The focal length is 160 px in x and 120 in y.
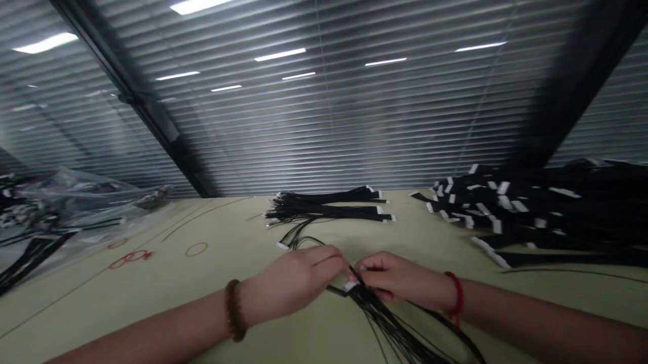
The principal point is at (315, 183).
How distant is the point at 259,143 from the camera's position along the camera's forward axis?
518 millimetres

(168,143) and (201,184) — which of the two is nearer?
(168,143)

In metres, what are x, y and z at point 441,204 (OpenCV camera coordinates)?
(0.306, 0.069, 0.391)

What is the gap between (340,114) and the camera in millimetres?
435

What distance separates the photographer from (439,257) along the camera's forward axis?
267mm

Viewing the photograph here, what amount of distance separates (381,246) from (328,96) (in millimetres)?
477

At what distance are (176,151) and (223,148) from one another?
0.523 feet

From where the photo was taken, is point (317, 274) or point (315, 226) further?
point (315, 226)

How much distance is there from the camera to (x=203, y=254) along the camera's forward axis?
1.111 feet

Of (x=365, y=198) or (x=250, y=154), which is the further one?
(x=250, y=154)

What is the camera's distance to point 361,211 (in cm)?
41.5

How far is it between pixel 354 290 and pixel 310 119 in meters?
0.494

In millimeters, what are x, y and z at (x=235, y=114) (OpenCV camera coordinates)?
(-236, -269, 471)

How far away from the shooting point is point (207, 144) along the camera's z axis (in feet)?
1.776

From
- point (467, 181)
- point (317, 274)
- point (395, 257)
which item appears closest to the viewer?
point (317, 274)

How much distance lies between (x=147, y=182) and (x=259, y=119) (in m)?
0.605

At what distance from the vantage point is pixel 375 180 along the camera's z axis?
0.555 meters

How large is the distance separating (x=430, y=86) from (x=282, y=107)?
36.8 centimetres

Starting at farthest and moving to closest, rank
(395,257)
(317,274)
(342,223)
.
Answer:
1. (342,223)
2. (395,257)
3. (317,274)

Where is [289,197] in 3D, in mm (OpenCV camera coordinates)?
(-86, 60, 535)

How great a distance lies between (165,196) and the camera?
610mm

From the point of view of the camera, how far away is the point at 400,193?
19.15 inches

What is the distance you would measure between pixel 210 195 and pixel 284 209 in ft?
1.341
